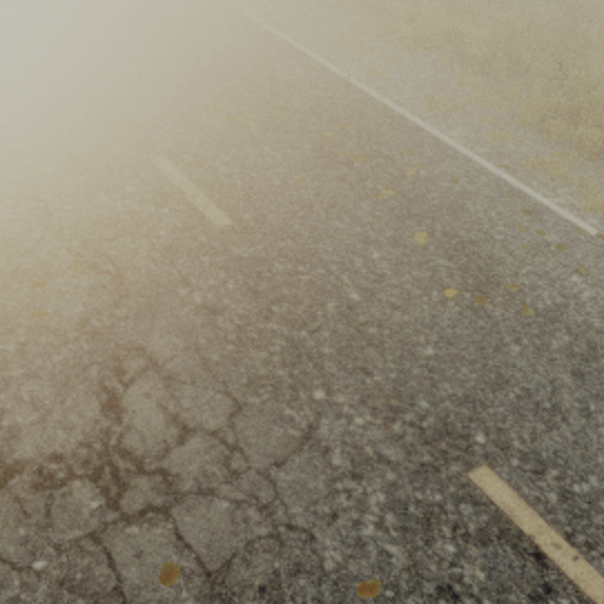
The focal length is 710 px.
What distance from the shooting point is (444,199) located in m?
7.79

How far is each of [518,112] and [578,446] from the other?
279 inches

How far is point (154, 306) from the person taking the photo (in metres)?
5.94

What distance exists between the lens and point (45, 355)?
17.9 feet

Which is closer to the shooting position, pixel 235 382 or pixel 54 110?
pixel 235 382

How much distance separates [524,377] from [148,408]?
2.83 meters

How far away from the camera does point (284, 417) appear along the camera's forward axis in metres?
5.00

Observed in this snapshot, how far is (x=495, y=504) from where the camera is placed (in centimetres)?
443

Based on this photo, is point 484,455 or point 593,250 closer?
point 484,455

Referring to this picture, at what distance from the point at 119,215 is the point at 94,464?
2.98m

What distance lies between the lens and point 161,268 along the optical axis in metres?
6.36

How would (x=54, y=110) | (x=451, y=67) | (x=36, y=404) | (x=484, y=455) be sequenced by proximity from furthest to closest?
(x=451, y=67) → (x=54, y=110) → (x=36, y=404) → (x=484, y=455)

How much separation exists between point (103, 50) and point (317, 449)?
7583mm

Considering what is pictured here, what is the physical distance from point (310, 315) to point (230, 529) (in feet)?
6.94

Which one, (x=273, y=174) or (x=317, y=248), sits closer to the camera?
(x=317, y=248)

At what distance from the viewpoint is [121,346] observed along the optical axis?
5.55 metres

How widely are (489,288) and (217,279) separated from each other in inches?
95.8

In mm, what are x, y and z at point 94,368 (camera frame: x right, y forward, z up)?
(-1440, 5362, -494)

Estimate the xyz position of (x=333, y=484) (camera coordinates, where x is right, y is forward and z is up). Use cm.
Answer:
(22, 455, -118)

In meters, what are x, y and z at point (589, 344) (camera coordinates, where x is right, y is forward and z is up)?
(2.49, 5.85, -0.37)

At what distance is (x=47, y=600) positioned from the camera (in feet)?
13.0

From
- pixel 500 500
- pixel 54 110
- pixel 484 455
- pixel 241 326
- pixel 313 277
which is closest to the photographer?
pixel 500 500

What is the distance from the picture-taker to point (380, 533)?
425 centimetres
